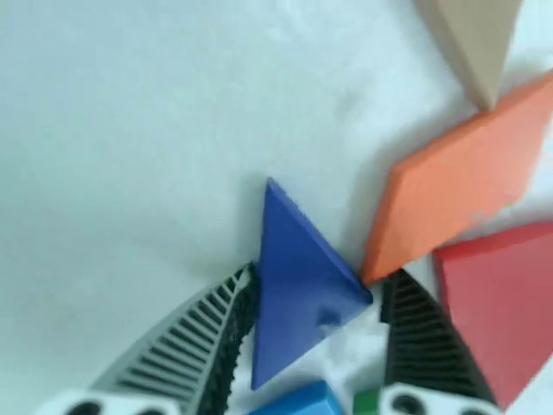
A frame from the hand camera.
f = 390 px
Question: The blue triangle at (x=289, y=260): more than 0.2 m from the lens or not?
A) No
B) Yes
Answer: A

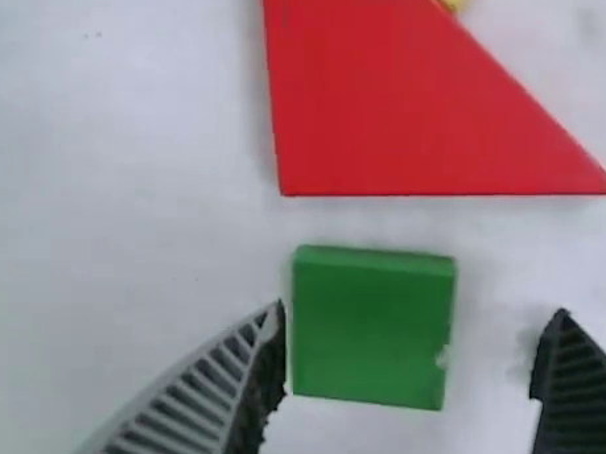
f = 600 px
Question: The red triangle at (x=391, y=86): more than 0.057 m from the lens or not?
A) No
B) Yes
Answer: B

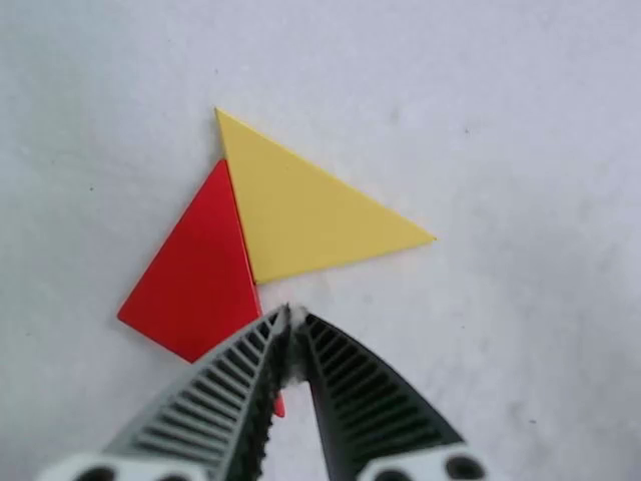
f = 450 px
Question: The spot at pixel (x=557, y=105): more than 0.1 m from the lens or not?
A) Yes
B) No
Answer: A

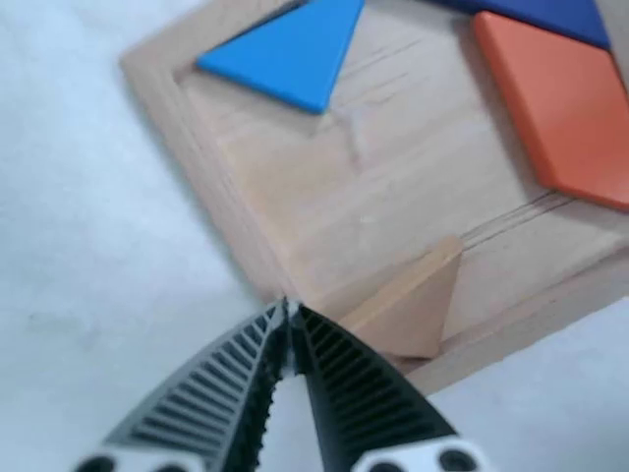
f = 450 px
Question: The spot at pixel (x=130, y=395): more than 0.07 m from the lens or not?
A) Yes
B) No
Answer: A

